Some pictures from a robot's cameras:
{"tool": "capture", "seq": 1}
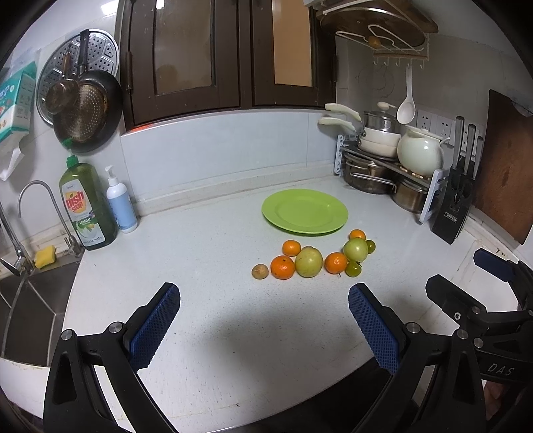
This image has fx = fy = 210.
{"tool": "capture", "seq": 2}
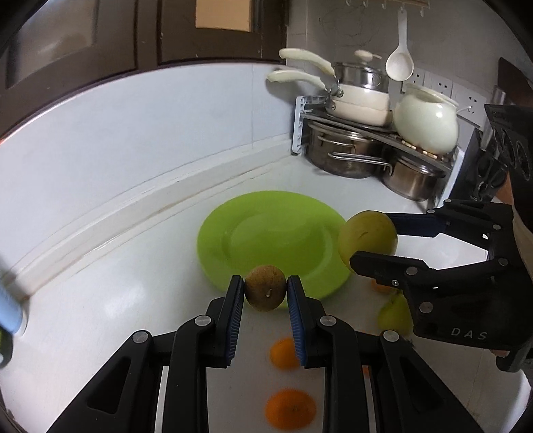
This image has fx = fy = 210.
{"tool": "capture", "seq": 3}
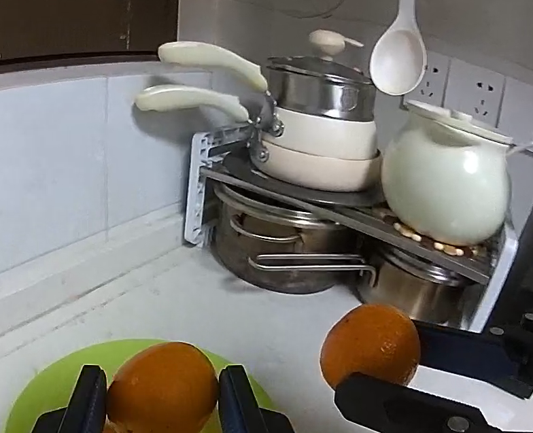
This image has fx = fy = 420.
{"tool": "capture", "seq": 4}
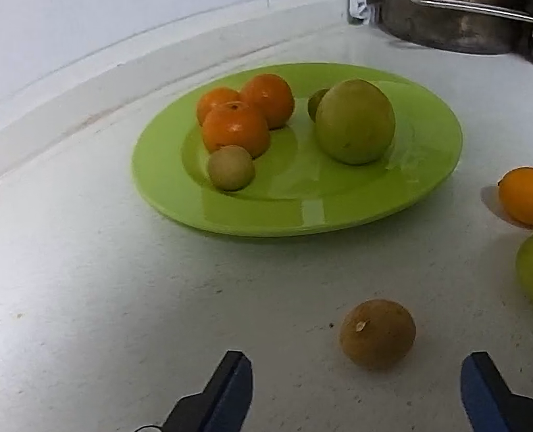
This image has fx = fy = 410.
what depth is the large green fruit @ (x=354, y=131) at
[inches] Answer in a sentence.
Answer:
The range from the camera to the large green fruit @ (x=354, y=131) is 8.9 inches.
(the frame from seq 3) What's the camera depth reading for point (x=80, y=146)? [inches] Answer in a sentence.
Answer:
Measured from the camera, point (x=80, y=146) is 15.9 inches away.
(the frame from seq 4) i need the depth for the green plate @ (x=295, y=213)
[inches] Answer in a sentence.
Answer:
The camera is separated from the green plate @ (x=295, y=213) by 7.9 inches.
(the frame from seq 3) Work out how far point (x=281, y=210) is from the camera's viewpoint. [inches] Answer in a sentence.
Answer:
From where the picture was taken, point (x=281, y=210) is about 18.7 inches away.
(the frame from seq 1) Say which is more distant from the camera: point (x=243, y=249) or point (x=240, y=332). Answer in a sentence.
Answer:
Of point (x=243, y=249) and point (x=240, y=332), the one with the larger depth is point (x=243, y=249).
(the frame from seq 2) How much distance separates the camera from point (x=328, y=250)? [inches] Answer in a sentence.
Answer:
The camera sees point (x=328, y=250) at a depth of 11.1 inches.
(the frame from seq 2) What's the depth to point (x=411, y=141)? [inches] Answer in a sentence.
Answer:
Seen from the camera, point (x=411, y=141) lies at a depth of 13.1 inches.
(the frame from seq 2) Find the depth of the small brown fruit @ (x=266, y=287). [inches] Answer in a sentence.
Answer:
The distance from the camera to the small brown fruit @ (x=266, y=287) is 4.2 inches.
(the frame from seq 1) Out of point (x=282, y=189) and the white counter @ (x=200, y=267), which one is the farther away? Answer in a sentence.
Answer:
For point (x=282, y=189) versus the white counter @ (x=200, y=267), the deeper object is point (x=282, y=189).
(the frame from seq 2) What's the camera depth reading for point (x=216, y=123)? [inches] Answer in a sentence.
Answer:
Point (x=216, y=123) is at a depth of 14.8 inches.
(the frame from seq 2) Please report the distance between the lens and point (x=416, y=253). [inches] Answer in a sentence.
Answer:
The estimated depth of point (x=416, y=253) from the camera is 11.3 inches.
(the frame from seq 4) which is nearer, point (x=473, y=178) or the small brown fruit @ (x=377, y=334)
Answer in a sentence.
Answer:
Looking at point (x=473, y=178) and the small brown fruit @ (x=377, y=334), the camera sits closer to the small brown fruit @ (x=377, y=334).
